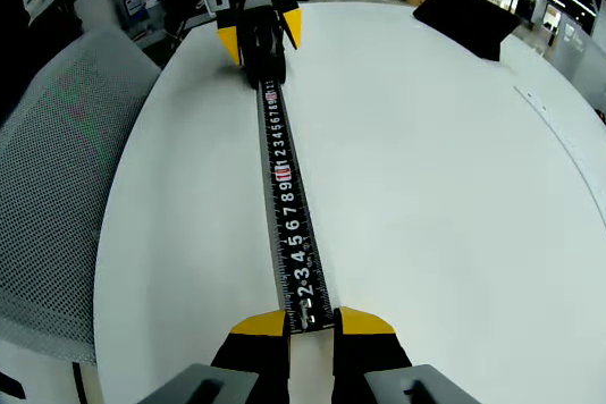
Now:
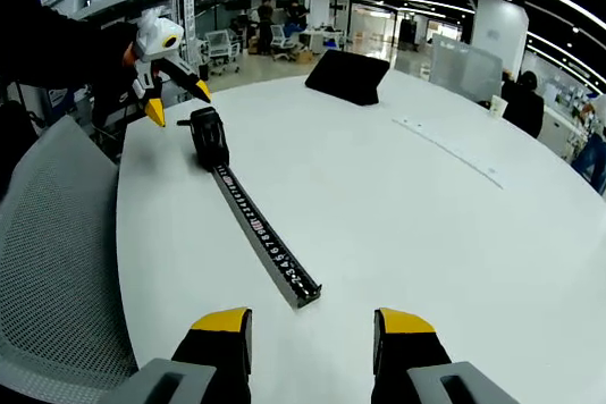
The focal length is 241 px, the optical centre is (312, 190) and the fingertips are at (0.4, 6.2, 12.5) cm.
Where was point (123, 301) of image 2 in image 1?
[99, 241]
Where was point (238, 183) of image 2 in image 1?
[283, 104]
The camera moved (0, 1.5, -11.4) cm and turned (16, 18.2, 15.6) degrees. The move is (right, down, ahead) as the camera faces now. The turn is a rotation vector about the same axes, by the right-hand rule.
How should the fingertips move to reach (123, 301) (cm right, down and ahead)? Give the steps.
In image 1: (99, 241)
Lens distortion: too large to triangulate
Estimated depth: about 17.3 cm
Right of the camera: about -19.8 cm
Down from the camera: about 11.5 cm
Offset = (right, down, depth) - fingertips = (-19.8, 11.5, 17.3) - (0.4, 6.2, 12.5) = (-20.2, 5.3, 4.8) cm
Would the fingertips close on that exact spot? no
